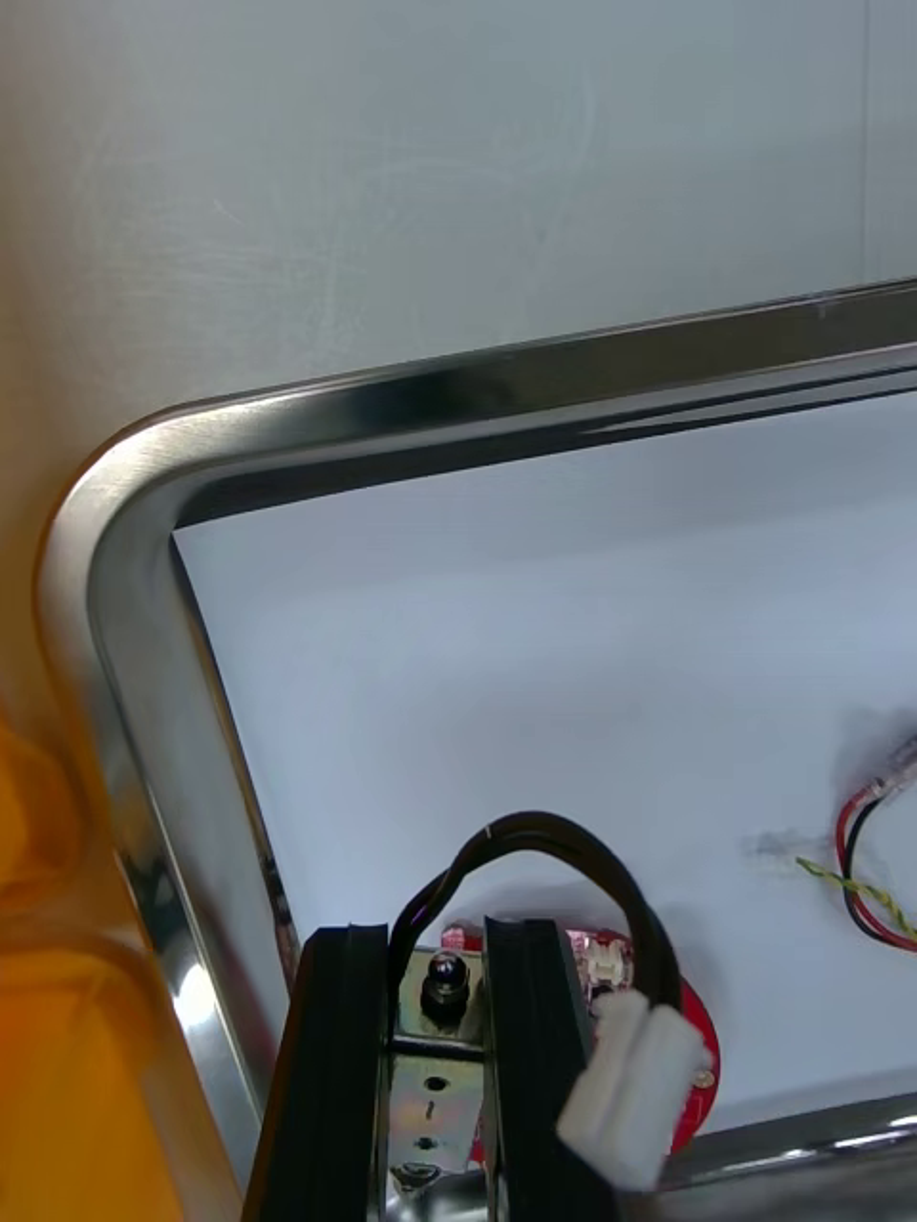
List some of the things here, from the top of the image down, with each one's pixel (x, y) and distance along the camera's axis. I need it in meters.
1. silver metal tray: [125, 642]; 0.145 m
2. white paper sheet: [688, 650]; 0.176 m
3. red and black wire: [853, 818]; 0.192 m
4. red circuit board: [602, 957]; 0.186 m

